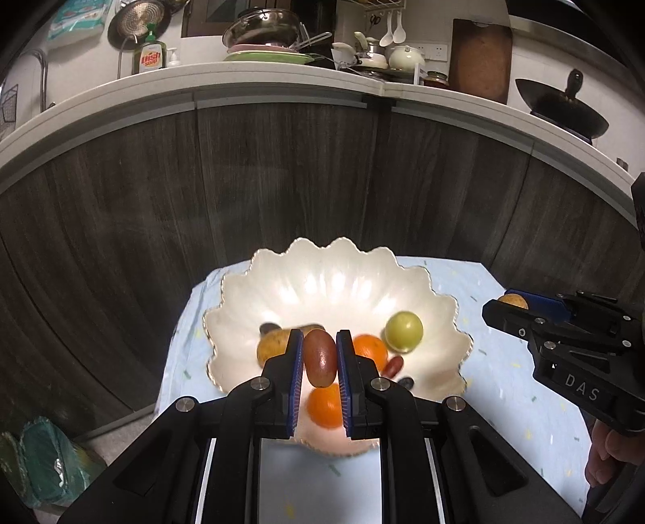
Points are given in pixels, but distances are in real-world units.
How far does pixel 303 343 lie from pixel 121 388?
0.61 m

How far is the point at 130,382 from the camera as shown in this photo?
43.1 centimetres

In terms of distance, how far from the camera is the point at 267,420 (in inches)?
2.57

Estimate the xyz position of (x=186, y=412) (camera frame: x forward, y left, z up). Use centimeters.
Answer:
(6.0, 4.1, -4.3)

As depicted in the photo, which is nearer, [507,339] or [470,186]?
[507,339]

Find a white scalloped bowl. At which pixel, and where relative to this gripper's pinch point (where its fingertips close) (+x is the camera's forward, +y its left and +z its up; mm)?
(323, 282), offset (220, -7, 23)

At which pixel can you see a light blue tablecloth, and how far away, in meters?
[504,387], 0.235 meters

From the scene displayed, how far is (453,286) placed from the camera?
392mm

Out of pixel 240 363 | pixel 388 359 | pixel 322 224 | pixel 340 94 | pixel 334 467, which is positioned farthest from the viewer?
pixel 322 224

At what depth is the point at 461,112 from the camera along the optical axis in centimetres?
36.0

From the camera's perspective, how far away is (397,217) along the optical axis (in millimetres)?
618

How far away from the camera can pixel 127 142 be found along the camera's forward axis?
0.24 m

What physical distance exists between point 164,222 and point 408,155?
1.762 ft

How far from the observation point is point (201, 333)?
285 mm

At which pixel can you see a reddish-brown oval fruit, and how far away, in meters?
(319, 357), 0.112 meters

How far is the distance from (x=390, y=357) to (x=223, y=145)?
405 millimetres

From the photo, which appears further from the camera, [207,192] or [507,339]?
[207,192]

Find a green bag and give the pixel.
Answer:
[48, 460]

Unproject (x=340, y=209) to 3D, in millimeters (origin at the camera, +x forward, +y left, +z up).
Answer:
(628, -57, 169)

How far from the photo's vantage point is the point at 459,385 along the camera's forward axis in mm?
186

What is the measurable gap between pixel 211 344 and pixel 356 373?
173 mm
